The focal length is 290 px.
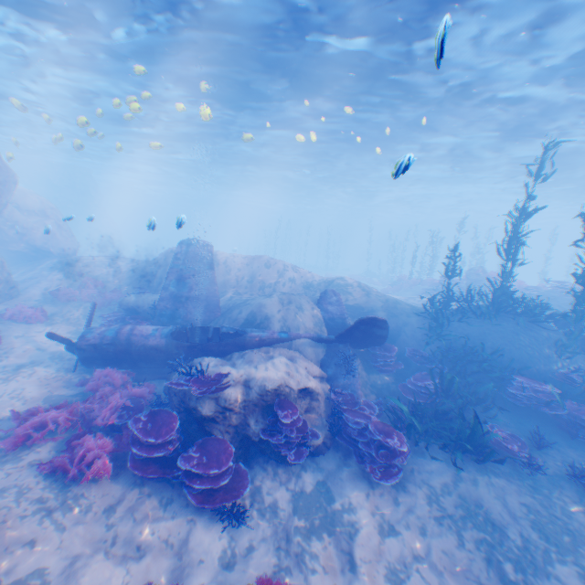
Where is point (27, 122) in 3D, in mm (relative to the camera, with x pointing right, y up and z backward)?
(-23904, 15399, -26422)

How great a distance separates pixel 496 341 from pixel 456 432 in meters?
4.58

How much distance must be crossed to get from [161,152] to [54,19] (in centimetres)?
2062

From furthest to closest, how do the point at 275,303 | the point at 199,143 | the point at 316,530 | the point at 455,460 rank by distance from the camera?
the point at 199,143 > the point at 275,303 > the point at 455,460 > the point at 316,530

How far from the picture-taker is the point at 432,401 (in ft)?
31.9

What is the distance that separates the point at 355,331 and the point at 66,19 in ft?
58.4

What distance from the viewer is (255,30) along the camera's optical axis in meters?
12.1

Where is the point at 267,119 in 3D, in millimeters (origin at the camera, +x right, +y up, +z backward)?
(-1797, 12380, -20906)

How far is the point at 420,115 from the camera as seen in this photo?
59.7 ft

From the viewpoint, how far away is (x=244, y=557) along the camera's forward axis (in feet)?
18.3

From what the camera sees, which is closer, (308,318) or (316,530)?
(316,530)

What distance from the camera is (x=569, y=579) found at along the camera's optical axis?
5.39 metres

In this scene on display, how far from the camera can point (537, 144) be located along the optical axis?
826 inches

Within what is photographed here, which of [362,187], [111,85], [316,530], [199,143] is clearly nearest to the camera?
[316,530]

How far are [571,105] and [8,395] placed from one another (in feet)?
89.1

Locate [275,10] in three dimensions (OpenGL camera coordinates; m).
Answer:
(-0.63, 10.57, -10.96)

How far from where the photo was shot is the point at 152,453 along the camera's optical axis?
6387 millimetres

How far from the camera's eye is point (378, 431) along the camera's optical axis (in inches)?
289

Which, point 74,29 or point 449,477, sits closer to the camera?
point 449,477

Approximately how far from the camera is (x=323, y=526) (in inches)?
251

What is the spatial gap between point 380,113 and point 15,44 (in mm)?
19872

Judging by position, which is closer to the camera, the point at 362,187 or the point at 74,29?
the point at 74,29

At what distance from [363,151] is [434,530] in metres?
26.5
